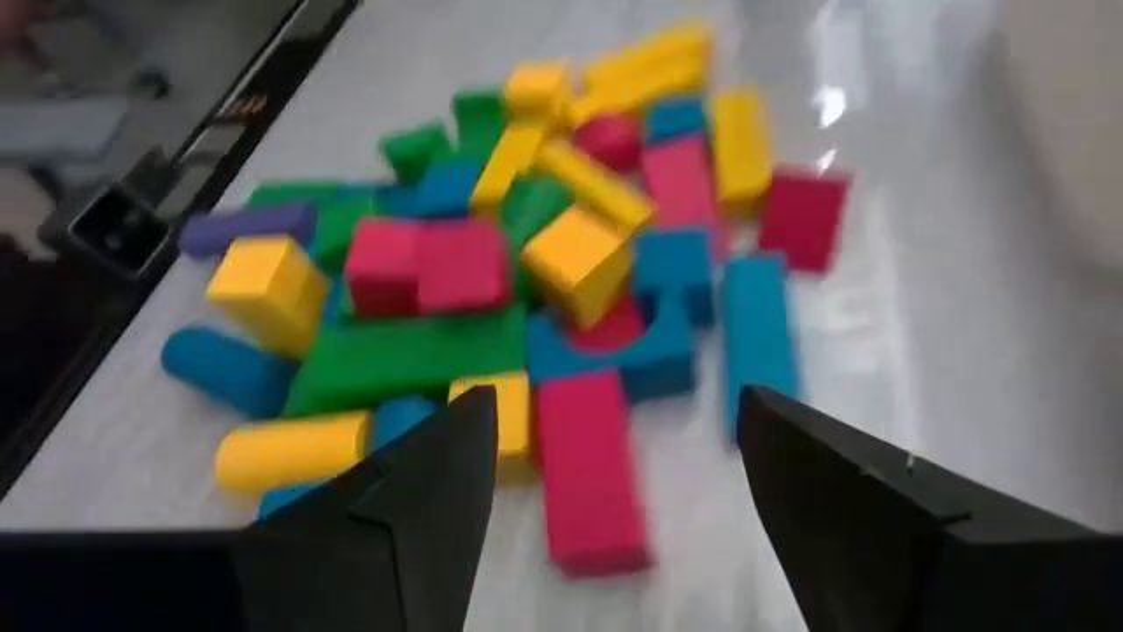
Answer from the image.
What gripper opening do I need for the red block @ (593,508)?
1) 29 millimeters 2) 14 millimeters

1

how wide the yellow cube @ (267,287) is?
1) 99 millimeters 2) 22 millimeters 3) 46 millimeters

3

How long do you think the red block @ (593,508) is?
1) 18 millimeters 2) 34 millimeters 3) 65 millimeters

3

How far is the yellow cube @ (267,287) located from the red block @ (593,508)?
1) 153 millimeters 2) 60 millimeters 3) 96 millimeters

1

